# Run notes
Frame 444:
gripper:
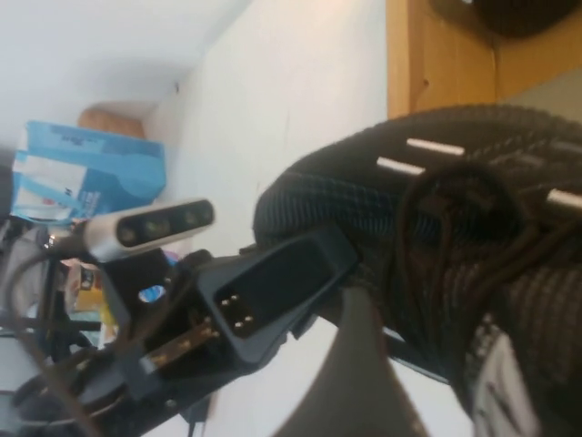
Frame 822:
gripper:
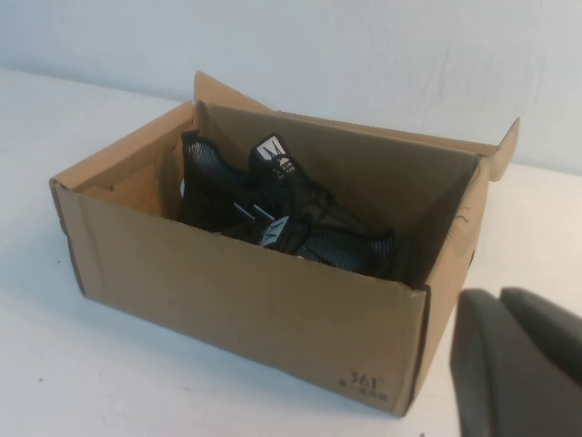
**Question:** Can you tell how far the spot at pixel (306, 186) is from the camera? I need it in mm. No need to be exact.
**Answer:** approximately 534 millimetres

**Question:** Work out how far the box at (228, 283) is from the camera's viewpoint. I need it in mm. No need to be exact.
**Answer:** approximately 417 millimetres

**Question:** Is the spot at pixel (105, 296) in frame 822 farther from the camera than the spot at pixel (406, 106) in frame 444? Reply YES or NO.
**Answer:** YES

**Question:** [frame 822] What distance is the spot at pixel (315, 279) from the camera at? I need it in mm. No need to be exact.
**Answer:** approximately 372 millimetres

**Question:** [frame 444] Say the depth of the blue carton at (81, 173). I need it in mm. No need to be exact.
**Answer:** approximately 1056 millimetres

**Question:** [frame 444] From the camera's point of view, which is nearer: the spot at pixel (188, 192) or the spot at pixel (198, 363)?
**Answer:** the spot at pixel (198, 363)

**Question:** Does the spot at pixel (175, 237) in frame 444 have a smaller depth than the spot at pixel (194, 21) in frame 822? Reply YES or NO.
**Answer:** YES

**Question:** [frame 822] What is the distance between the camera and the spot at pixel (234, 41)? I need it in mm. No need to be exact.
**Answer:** approximately 851 millimetres

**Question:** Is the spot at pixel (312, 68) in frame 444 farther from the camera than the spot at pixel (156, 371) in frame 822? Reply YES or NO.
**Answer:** YES

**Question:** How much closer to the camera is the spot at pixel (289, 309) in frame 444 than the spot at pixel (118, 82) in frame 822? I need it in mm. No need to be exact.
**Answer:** 767 millimetres

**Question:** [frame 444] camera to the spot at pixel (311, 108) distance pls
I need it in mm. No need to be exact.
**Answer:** approximately 786 millimetres

